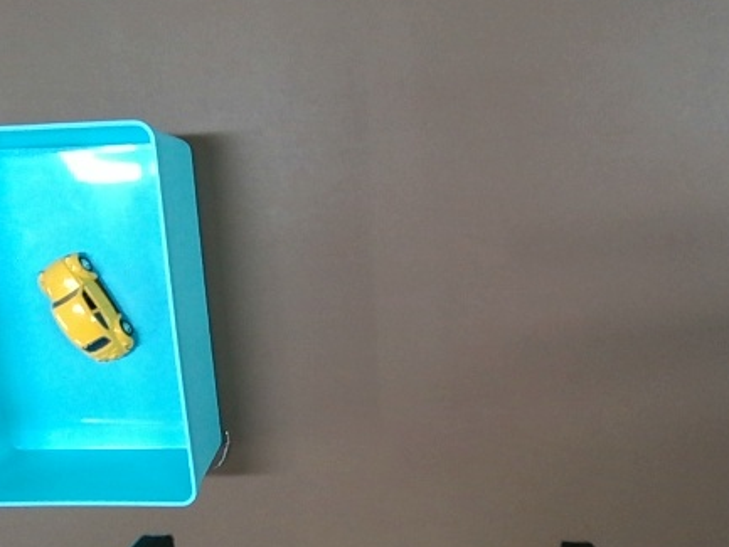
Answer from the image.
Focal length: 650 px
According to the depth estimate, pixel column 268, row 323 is 0.632 m from the camera.
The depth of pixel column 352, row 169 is 0.601 m.
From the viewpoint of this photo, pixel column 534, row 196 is 0.588 m away.
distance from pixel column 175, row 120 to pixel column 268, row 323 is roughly 0.202 m
